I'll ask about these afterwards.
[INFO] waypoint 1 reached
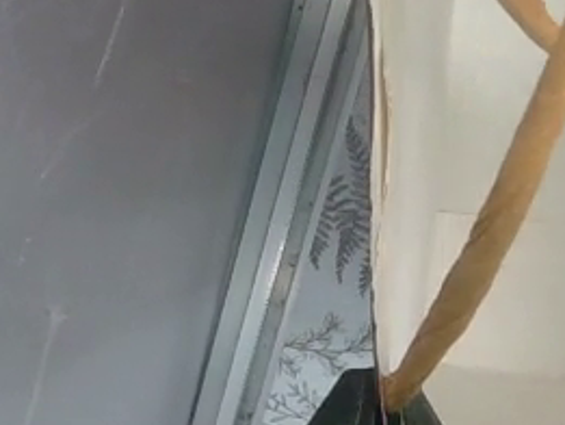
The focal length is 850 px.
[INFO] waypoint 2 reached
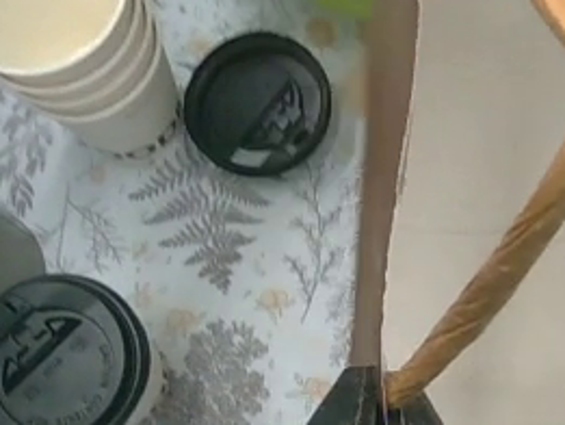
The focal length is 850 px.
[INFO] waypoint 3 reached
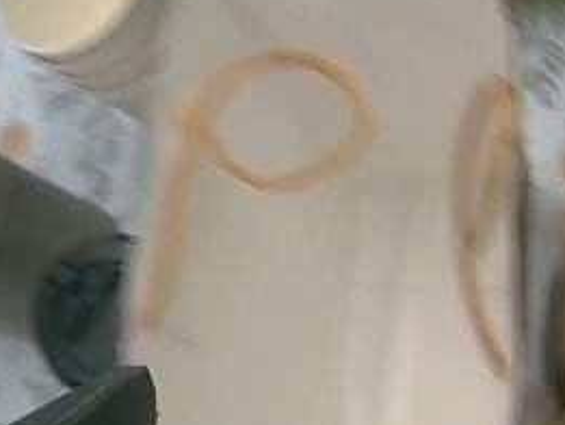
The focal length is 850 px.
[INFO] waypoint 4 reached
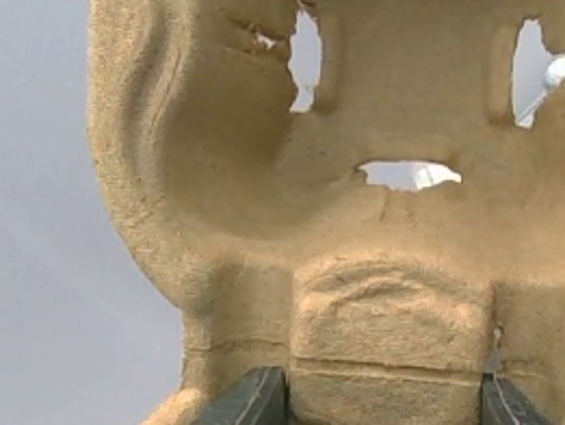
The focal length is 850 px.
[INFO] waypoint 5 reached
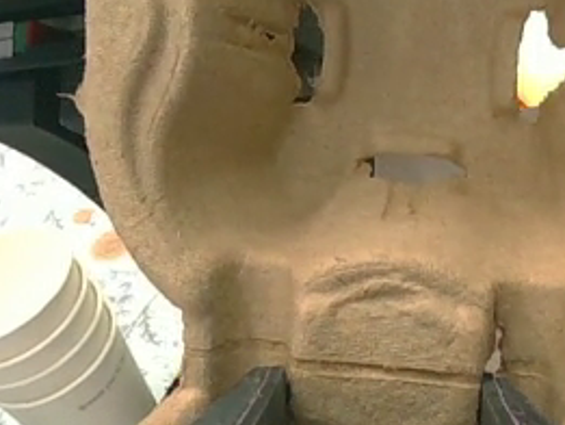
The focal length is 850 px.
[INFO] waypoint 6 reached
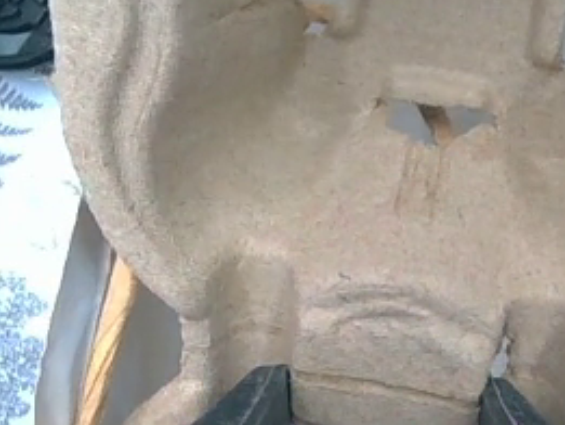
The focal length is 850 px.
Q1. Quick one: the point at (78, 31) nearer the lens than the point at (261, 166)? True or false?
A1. true

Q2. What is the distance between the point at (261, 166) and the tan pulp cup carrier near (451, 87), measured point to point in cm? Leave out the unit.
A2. 3.6

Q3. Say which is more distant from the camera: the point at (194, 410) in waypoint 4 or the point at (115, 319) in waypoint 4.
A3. point at (115, 319) in waypoint 4

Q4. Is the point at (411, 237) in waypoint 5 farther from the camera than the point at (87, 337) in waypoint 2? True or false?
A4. false

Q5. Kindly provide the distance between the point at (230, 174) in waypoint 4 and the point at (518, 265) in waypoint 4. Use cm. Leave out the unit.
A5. 5.4

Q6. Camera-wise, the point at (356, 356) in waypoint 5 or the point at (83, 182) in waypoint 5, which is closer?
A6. point at (356, 356) in waypoint 5

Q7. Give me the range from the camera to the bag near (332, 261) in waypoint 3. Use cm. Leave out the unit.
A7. 27.3

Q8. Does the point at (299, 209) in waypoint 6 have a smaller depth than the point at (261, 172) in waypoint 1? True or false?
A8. true

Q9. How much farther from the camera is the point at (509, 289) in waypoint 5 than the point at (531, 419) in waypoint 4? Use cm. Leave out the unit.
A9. 2.2

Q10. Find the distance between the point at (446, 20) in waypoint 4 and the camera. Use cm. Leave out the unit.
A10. 17.6

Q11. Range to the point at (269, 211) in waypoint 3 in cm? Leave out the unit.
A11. 27.9

